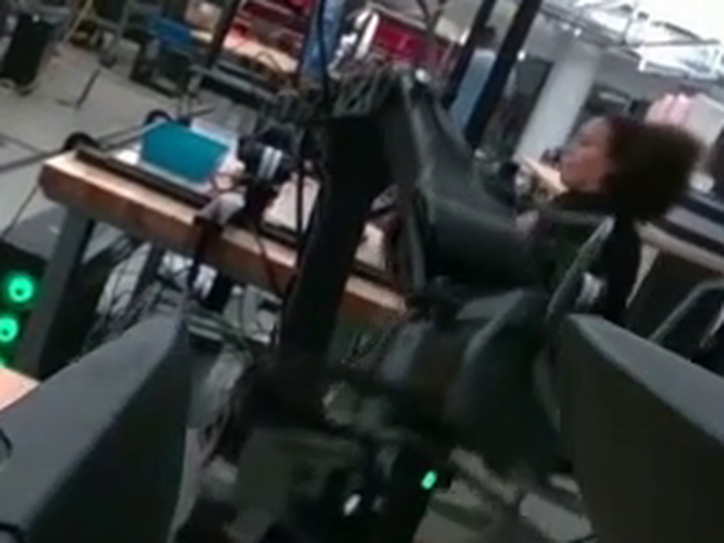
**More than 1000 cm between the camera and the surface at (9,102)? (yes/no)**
no

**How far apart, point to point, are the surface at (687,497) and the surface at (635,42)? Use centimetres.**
506.8

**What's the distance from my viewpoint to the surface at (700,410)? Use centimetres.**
8.1

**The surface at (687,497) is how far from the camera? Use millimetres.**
81

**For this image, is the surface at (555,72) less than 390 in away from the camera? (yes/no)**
yes

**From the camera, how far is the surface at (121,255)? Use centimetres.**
251.7

